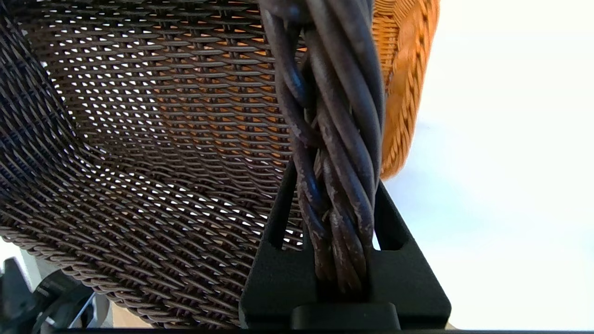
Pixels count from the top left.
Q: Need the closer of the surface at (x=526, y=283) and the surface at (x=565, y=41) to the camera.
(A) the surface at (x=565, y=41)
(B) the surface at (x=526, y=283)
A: (A) the surface at (x=565, y=41)
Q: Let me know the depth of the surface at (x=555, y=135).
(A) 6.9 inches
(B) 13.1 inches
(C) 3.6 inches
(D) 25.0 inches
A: (B) 13.1 inches
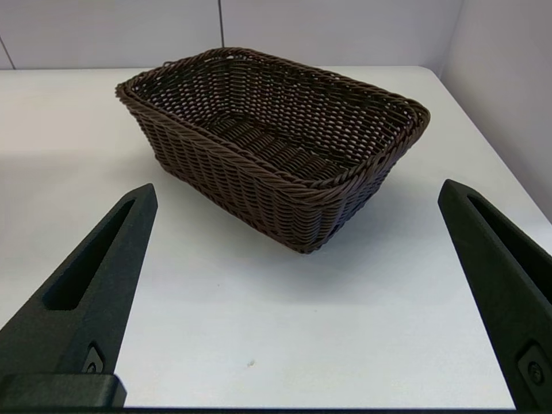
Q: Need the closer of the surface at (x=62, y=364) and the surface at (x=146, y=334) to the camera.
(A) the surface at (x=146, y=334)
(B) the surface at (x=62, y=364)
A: (B) the surface at (x=62, y=364)
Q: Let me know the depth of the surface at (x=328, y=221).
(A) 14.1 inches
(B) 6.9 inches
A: (A) 14.1 inches
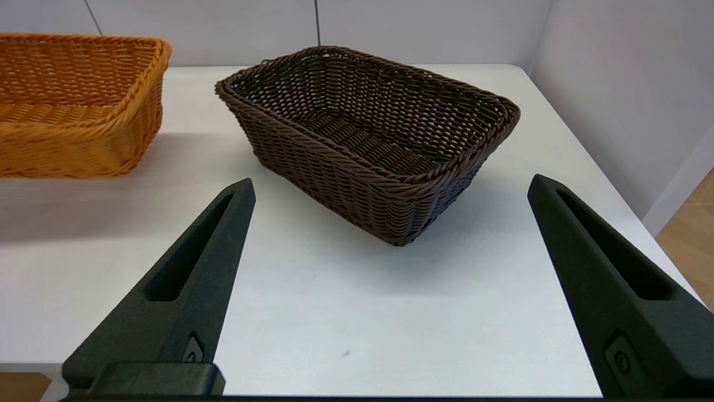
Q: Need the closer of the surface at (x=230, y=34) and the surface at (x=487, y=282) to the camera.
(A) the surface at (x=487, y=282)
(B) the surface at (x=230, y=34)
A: (A) the surface at (x=487, y=282)
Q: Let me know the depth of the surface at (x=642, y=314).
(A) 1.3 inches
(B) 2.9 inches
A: (B) 2.9 inches
